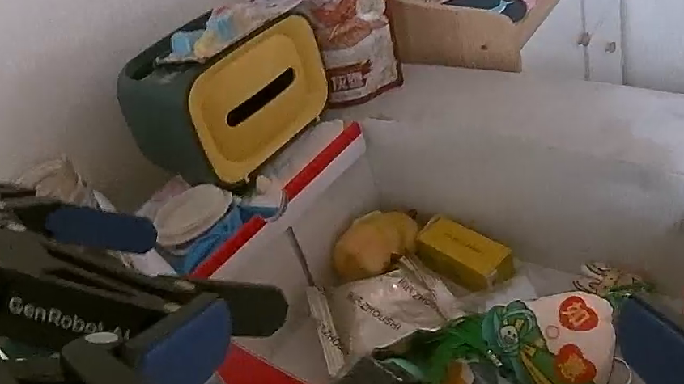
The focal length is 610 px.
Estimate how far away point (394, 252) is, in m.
0.448
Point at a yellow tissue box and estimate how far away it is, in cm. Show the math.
Location: (456, 251)
Opposite edges: (418, 233), (510, 278)
Size in pixels = √((510 - 418)² + (278 - 233)²) = 102 px
Real size ≈ 7.8 cm
Distance = focal length × real size / size in pixels = 610 × 7.8 / 102 = 46.6 cm
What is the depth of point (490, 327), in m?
0.321
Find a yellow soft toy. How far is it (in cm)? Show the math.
Location: (366, 251)
Opposite edges: (334, 264), (415, 223)
Size in pixels = √((415 - 334)² + (264 - 223)²) = 91 px
Real size ≈ 7.0 cm
Distance = focal length × real size / size in pixels = 610 × 7.0 / 91 = 46.9 cm
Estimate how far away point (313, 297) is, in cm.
43.3
